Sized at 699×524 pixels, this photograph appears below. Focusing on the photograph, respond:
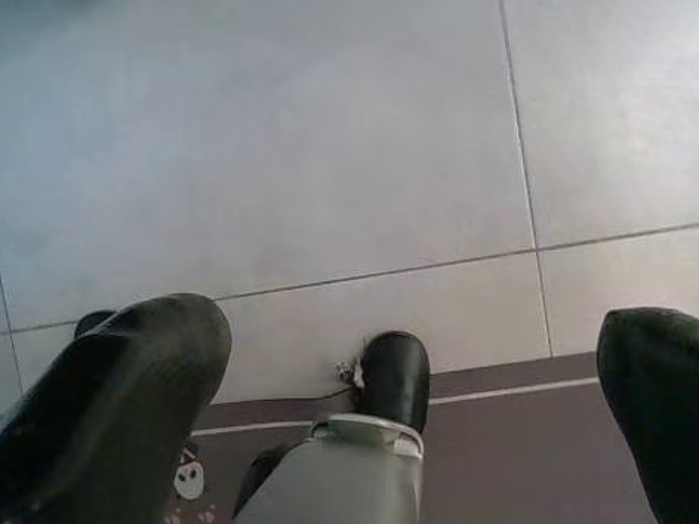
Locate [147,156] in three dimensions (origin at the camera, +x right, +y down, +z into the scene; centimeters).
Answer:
(-21.4, -11.2, 63.7)

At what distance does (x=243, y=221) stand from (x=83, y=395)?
0.579 metres

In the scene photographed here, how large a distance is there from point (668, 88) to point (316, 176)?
0.358m

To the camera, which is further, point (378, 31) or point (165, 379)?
point (378, 31)

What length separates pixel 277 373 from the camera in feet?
2.115

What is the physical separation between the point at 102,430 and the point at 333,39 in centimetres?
60.1

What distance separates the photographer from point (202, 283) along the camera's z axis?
0.646m

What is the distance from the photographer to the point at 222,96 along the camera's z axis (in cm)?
62.6

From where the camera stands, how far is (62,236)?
2.140 feet

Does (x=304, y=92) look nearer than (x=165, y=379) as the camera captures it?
No

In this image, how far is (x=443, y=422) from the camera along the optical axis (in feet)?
2.043

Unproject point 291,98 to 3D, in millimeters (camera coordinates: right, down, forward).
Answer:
(-60, -168, 621)

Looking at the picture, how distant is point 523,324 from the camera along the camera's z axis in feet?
2.022

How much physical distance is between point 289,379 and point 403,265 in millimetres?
174

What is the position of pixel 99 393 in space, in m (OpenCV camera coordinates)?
(-0.028, 0.015, 0.066)

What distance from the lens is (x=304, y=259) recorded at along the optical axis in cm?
63.4

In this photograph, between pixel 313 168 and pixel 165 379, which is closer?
pixel 165 379

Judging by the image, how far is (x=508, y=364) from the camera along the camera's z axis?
0.618m

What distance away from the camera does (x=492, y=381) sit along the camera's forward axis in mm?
620

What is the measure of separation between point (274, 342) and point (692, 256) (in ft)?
1.431

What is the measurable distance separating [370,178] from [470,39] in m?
0.168
